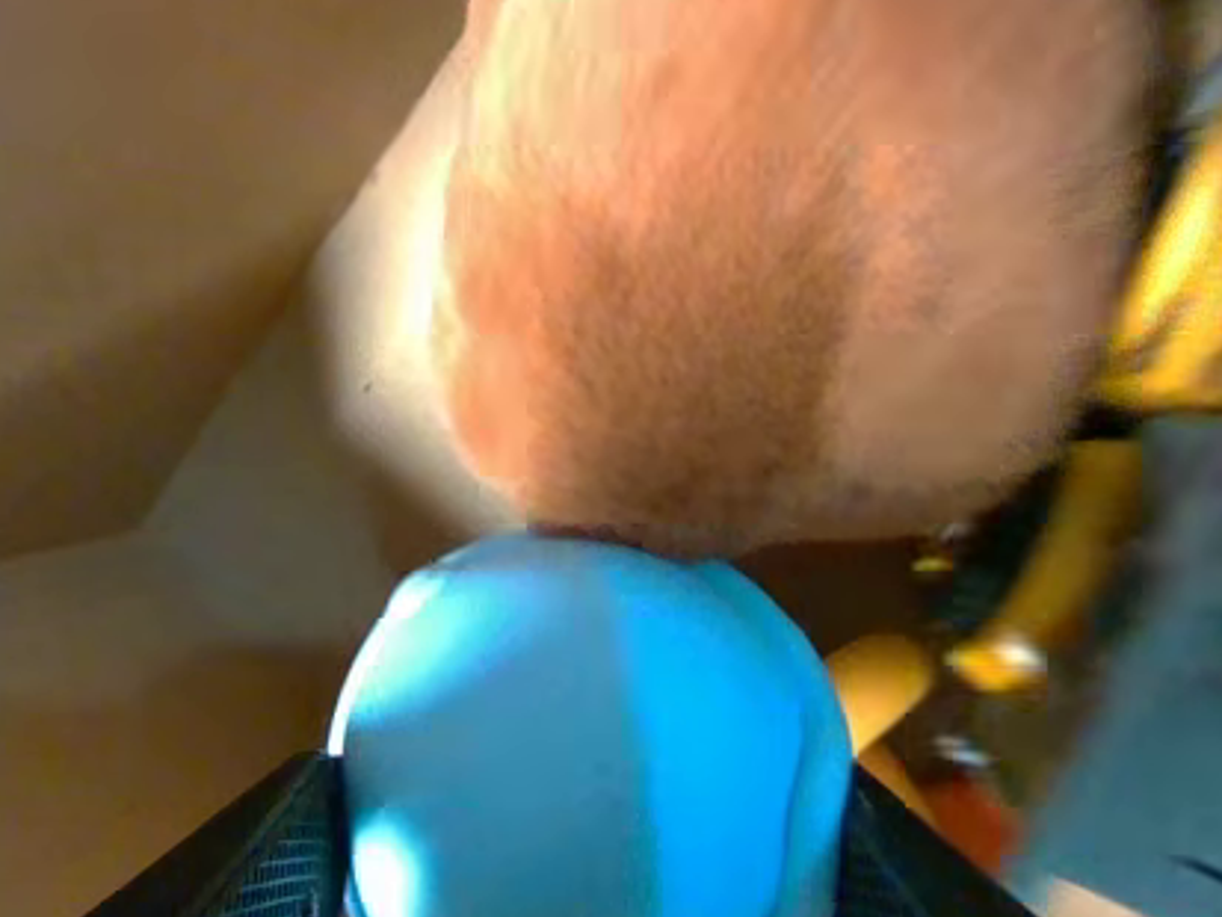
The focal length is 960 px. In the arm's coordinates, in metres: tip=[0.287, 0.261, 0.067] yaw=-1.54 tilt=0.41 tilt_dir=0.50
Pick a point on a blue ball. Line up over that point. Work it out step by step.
Blue ball: pixel (596, 776)
Where the gripper would land: (563, 836)
Offset right in the picture ~ 0.004 m
Offset up in the picture ~ 0.010 m
Picture right, in the arm's axes = (cos(yaw), sin(yaw)) = (cos(-1.54), sin(-1.54)) = (0.031, -1.000)
Picture up, in the arm's axes = (-sin(yaw), cos(yaw)) = (1.000, 0.031)
Move = offset right * picture right + offset up * picture up = 0.004 * (0.031, -1.000) + 0.010 * (1.000, 0.031) = (0.010, -0.004) m
Goal = tip + move = (0.287, 0.261) + (0.010, -0.004) = (0.297, 0.257) m
Length of the move = sqrt(0.010**2 + (-0.004)**2) = 0.011 m
Lined up already (within 0.02 m)? 0.011 < 0.02, so yes
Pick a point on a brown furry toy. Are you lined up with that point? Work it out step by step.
Brown furry toy: pixel (779, 252)
Where the gripper would land: (563, 836)
Offset right in the picture ~ 0.020 m
Offset up in the picture ~ 0.056 m
Picture right, in the arm's axes = (cos(yaw), sin(yaw)) = (cos(-1.54), sin(-1.54)) = (0.031, -1.000)
Picture up, in the arm's axes = (-sin(yaw), cos(yaw)) = (1.000, 0.031)
Move = offset right * picture right + offset up * picture up = 0.020 * (0.031, -1.000) + 0.056 * (1.000, 0.031) = (0.057, -0.018) m
Goal = tip + move = (0.287, 0.261) + (0.057, -0.018) = (0.344, 0.243) m
Length of the move = sqrt(0.057**2 + (-0.018)**2) = 0.060 m
Lined up (within 0.02 m)? 0.060 >= 0.02, so no
